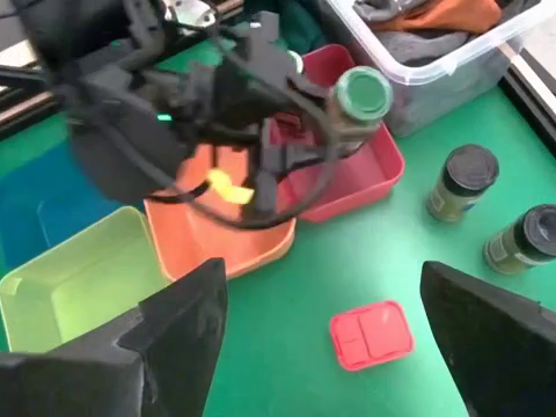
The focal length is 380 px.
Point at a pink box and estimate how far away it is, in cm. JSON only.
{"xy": [371, 334], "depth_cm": 32.2}
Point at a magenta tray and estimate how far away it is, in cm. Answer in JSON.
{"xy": [363, 174], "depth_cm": 45.5}
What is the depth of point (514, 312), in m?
0.072
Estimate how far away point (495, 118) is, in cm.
45.1
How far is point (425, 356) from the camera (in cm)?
38.5
